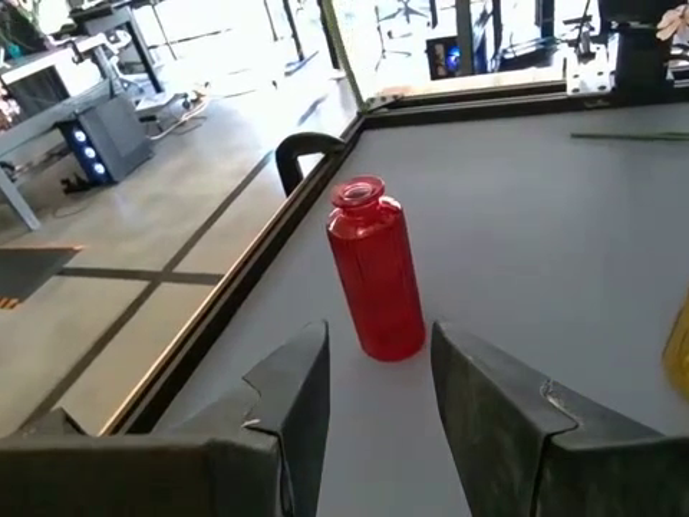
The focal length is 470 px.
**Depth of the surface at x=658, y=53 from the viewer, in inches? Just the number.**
21.5

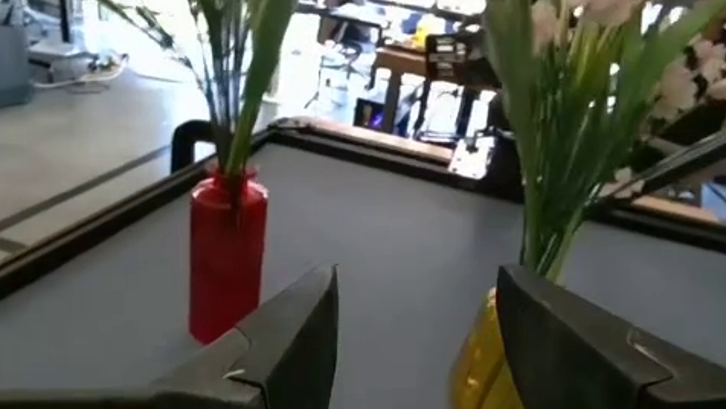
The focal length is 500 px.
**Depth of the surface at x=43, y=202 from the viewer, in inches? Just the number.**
84.6

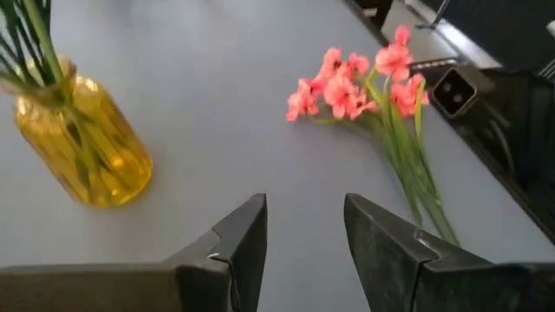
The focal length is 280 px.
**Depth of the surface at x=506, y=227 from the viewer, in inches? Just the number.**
10.2

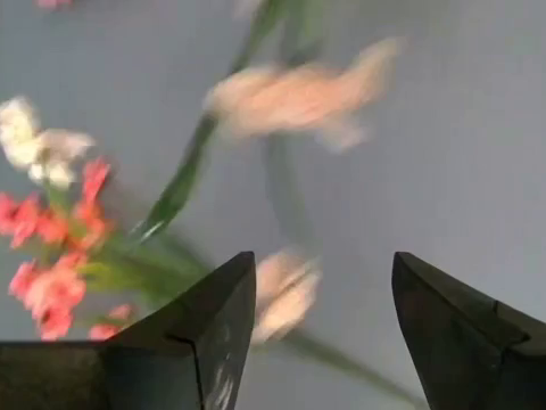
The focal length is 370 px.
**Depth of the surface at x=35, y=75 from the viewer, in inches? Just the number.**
12.8

